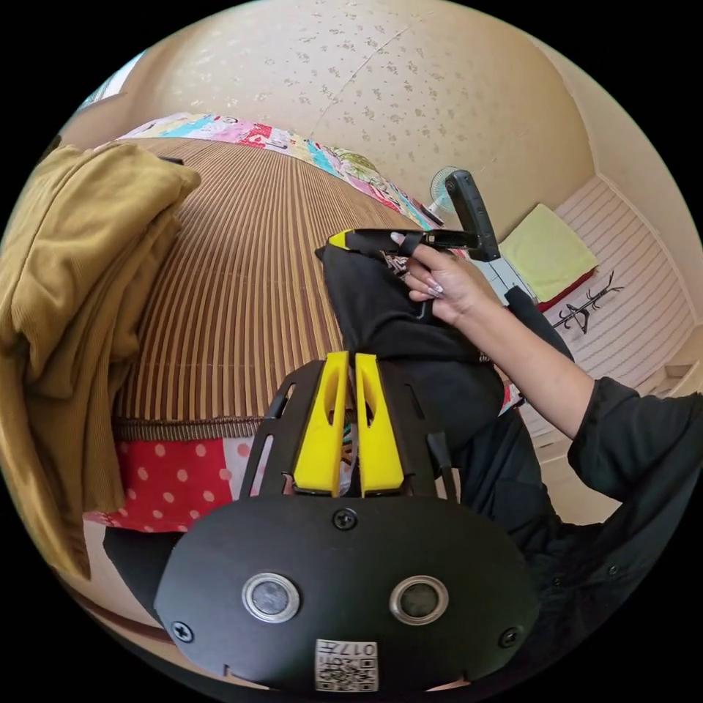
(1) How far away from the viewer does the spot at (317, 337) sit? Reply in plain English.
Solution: About 26.4 cm.
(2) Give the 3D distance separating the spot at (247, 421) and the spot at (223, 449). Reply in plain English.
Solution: Straight line: 3.4 cm.
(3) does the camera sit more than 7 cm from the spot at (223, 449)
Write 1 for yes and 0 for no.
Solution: 1
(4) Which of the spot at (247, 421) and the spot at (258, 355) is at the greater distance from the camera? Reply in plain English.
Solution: The spot at (258, 355), by depth.
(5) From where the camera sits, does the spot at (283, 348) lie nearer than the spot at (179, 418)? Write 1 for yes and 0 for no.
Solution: 0
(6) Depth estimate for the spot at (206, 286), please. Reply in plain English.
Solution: It's about 20.5 cm away.
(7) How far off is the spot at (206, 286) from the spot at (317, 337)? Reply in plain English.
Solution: Straight line: 15.5 cm.
